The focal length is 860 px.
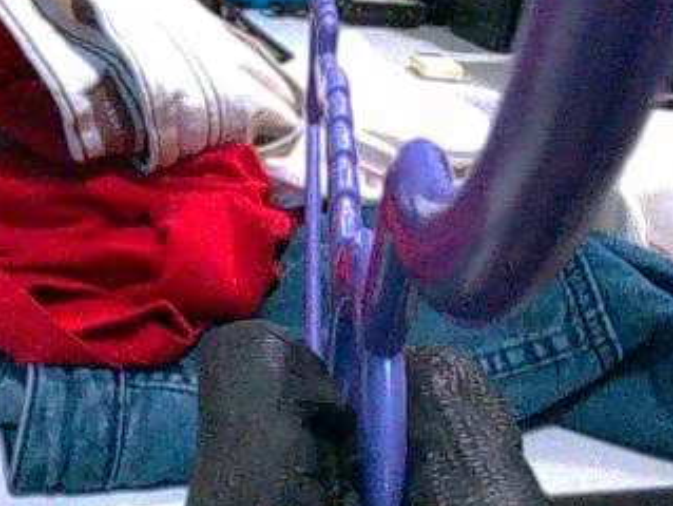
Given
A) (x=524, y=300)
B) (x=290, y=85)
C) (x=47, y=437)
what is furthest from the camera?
(x=290, y=85)

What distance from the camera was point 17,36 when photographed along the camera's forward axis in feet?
1.029

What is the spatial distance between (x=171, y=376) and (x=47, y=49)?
0.133m

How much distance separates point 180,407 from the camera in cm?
29.4

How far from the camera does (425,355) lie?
8.2cm

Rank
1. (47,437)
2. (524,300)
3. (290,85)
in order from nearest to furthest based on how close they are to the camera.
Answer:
(524,300) → (47,437) → (290,85)

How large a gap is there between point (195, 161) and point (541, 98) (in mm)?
324

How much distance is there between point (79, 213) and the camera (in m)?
0.341

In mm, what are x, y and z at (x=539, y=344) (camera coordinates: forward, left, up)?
(332, -77, -36)

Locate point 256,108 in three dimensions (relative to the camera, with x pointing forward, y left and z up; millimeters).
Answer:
(393, 37, 65)

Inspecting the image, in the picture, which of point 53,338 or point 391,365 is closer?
point 391,365

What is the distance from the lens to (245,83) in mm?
397

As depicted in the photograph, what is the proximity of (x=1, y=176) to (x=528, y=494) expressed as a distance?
1.046ft

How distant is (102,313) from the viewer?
0.302m

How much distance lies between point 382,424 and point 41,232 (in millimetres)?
290

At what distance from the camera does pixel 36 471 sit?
0.273 metres

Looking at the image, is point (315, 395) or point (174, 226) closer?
point (315, 395)

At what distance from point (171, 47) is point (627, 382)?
0.752 ft

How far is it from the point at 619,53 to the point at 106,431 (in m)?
0.264

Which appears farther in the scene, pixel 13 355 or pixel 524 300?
pixel 13 355

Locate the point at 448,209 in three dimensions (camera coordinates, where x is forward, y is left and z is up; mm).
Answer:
(56, -7, 3)

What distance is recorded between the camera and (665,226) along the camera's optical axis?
405 millimetres

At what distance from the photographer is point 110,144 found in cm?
33.7
